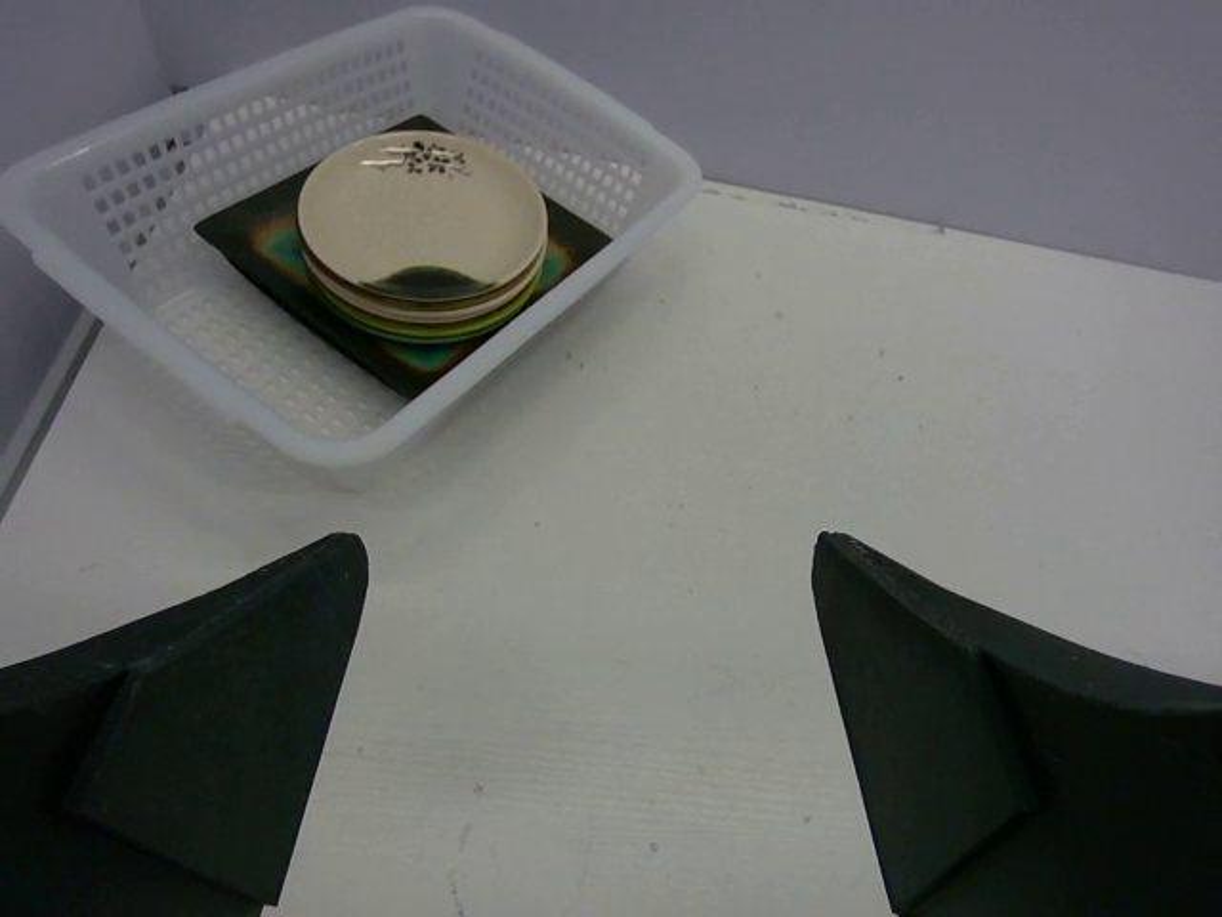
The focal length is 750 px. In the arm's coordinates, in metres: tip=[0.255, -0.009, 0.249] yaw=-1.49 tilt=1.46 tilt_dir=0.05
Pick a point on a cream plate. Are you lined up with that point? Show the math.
Cream plate: at (413, 214)
Where the gripper would land if it went straight down: (495, 786)
Gap right in the picture: about -0.083 m
Gap up in the picture: about 0.322 m
Picture right, in the arm's axes = (cos(yaw), sin(yaw)) = (cos(-1.49), sin(-1.49)) = (0.081, -0.997)
Picture up, in the arm's axes = (-sin(yaw), cos(yaw)) = (0.997, 0.081)
Move = gap right * picture right + gap up * picture up = -0.083 * (0.081, -0.997) + 0.322 * (0.997, 0.081) = (0.314, 0.109) m
New position = tip + move = (0.255, -0.009) + (0.314, 0.109) = (0.569, 0.100) m
Length of the move = sqrt(0.314^2 + 0.109^2) = 0.332 m
Lined up (within 0.02 m)? 0.332 >= 0.02, so no
